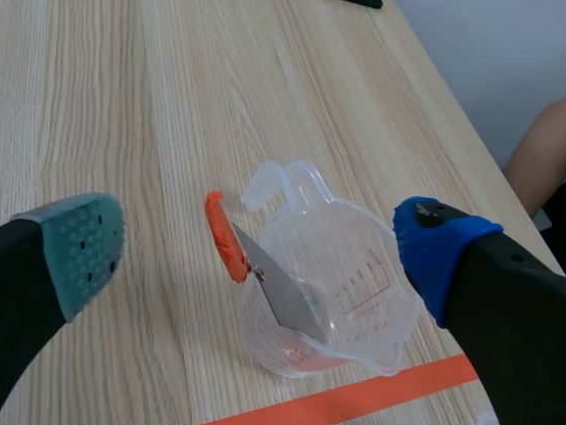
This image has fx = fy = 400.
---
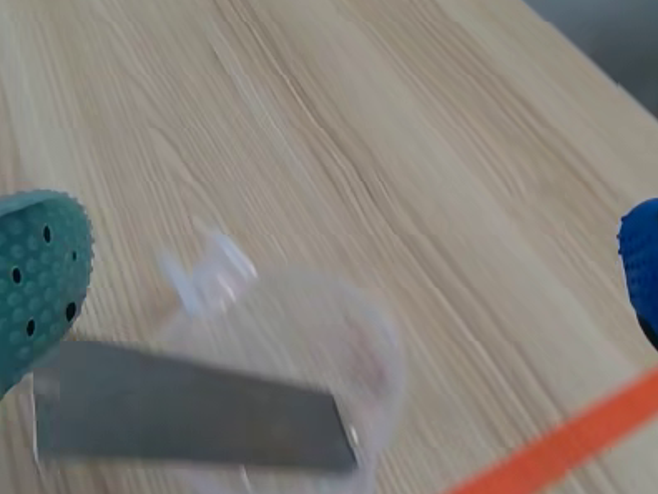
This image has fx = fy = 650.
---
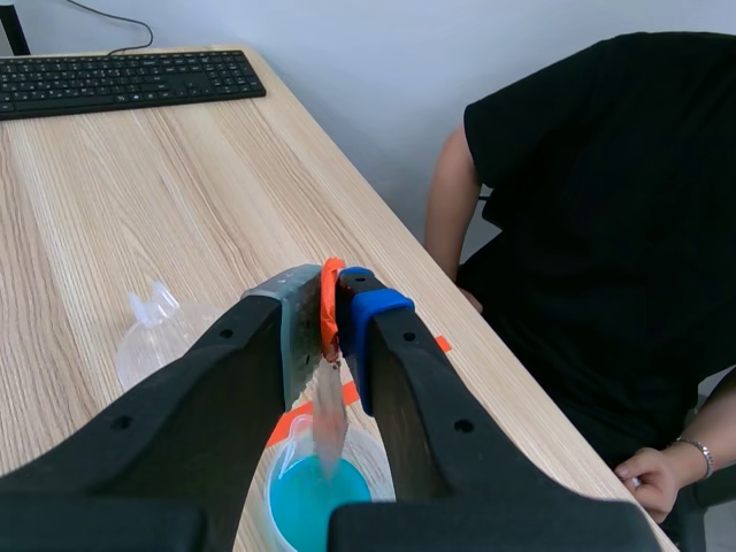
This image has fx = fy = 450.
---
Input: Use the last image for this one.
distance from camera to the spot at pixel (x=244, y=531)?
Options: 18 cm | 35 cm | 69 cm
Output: 35 cm
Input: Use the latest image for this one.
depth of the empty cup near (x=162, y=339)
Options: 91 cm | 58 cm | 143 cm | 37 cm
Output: 37 cm
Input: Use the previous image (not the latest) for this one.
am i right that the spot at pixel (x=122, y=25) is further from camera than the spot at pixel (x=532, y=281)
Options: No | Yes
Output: Yes
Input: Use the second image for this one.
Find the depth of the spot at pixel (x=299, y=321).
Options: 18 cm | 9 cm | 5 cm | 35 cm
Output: 35 cm
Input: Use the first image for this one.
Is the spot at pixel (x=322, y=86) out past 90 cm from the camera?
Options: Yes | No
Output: No
